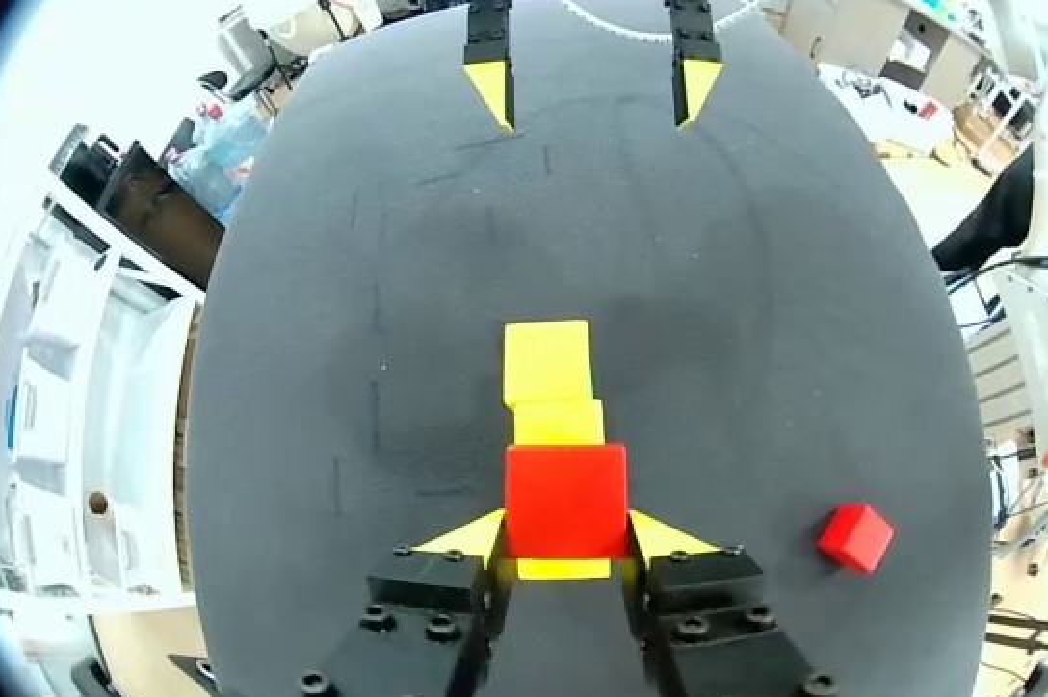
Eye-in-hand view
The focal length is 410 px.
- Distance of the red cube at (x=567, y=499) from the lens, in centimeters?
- Approximately 10.5 cm
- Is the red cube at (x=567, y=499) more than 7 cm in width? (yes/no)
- No
